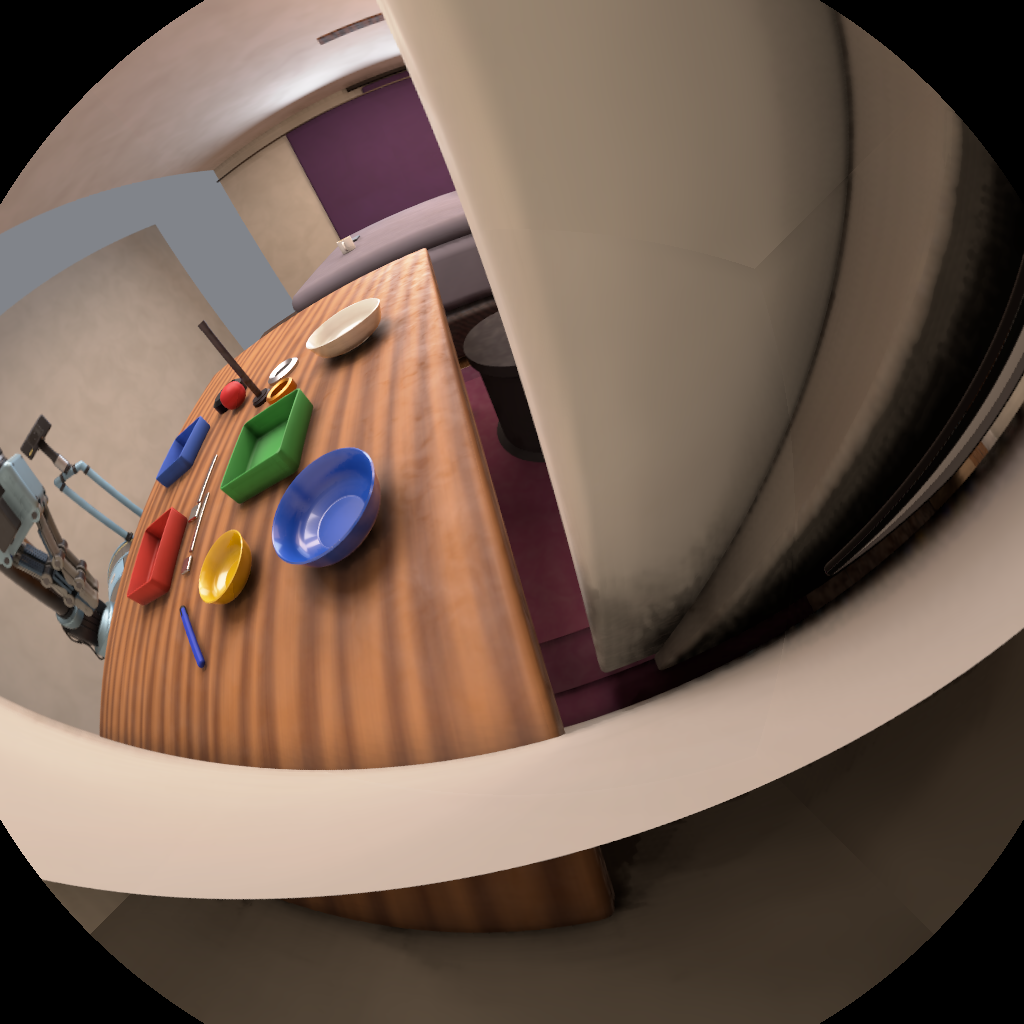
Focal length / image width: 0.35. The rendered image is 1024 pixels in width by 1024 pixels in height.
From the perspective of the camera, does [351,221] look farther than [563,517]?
Yes

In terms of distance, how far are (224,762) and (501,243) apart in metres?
0.490

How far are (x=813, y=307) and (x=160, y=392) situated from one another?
15.432ft

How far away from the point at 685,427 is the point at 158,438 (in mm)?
4341

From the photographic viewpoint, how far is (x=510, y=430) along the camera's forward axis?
1279mm

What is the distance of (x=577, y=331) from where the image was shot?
0.336ft

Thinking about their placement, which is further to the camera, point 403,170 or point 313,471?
point 403,170

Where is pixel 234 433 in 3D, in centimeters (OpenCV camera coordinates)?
(-59.8, -16.9, 60.2)

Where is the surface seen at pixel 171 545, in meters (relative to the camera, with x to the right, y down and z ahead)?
(-0.603, 0.059, 0.433)

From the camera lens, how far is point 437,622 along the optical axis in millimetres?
272

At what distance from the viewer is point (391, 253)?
4.271 ft

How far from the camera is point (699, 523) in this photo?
242mm

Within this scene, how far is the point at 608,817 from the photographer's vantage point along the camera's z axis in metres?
0.015

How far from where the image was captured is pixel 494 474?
1.336 metres

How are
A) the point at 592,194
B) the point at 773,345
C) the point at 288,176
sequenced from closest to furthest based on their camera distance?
1. the point at 592,194
2. the point at 773,345
3. the point at 288,176

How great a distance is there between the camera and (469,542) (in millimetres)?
304

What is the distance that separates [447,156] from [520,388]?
103.1 cm

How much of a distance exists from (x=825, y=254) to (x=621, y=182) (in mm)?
104

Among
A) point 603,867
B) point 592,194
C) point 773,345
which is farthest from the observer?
point 603,867

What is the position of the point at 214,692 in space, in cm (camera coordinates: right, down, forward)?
(-35.1, 21.3, 28.3)

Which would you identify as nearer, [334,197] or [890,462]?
[890,462]

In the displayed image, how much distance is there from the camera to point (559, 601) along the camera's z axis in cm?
101.9

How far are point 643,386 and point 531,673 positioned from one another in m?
0.198
